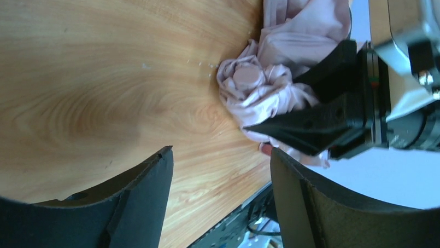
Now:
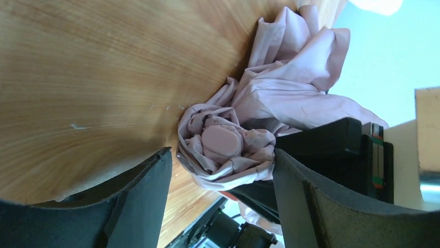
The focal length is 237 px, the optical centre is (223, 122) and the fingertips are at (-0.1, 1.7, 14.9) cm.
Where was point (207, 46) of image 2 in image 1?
[218, 14]
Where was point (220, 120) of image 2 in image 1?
[245, 64]
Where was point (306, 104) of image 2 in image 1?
[319, 48]
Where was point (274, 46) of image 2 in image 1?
[281, 9]
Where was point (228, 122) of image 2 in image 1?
[251, 64]
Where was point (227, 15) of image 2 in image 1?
out of view
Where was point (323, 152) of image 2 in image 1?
[325, 73]
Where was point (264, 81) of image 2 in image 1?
[277, 34]
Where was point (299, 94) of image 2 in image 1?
[313, 44]
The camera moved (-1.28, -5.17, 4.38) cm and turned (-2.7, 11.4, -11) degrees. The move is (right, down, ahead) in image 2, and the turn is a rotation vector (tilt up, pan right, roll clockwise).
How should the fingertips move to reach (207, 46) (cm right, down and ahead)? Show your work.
In image 1: (218, 14)
Lens distortion: small
Without the rotation = (218, 14) rotated by (2.7, -11.4, 11) degrees = (193, -5)
Parallax in y = -5 − 46 = -51 px
Pixels from centre = -5 − 122 = -127 px
Depth = (focal length × move down − pixels from centre × move ahead) ÷ parallax = (237 × (-5.17) − (-127) × 4.38) ÷ (-51) = (-1225.29 − (-556.26)) ÷ (-51) = -669.03 ÷ (-51) = 13.1 cm
Right of the camera = (x − centre x) × depth ÷ focal length = (207 − 223) × 13.1 ÷ 237 = -0.9 cm
Down from the camera = (y − centre y) × depth ÷ focal length = (46 − 122) × 13.1 ÷ 237 = -4.2 cm
From the fingertips = (right, down, depth) − fingertips = (-0.9, -4.2, 13.1) − (-0.1, 1.7, 14.9) = (-0.8, -5.9, -1.8) cm
Between the fingers? no
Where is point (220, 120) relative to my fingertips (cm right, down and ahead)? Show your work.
In image 1: (245, 64)
Lens distortion: small
Without the rotation = (245, 64) rotated by (2.7, -11.4, 11) degrees = (210, 53)
Parallax in y = 53 − 120 = -67 px
Pixels from centre = 53 − 122 = -69 px
Depth = (focal length × move down − pixels from centre × move ahead) ÷ parallax = (237 × (-5.17) − (-69) × 4.38) ÷ (-67) = (-1225.29 − (-302.22)) ÷ (-67) = -923.07 ÷ (-67) = 13.8 cm
Right of the camera = (x − centre x) × depth ÷ focal length = (220 − 223) × 13.8 ÷ 237 = -0.2 cm
Down from the camera = (y − centre y) × depth ÷ focal length = (120 − 122) × 13.8 ÷ 237 = -0.1 cm
From the fingertips = (right, down, depth) − fingertips = (-0.2, -0.1, 13.8) − (-0.1, 1.7, 14.9) = (-0.1, -1.8, -1.1) cm
Between the fingers? no
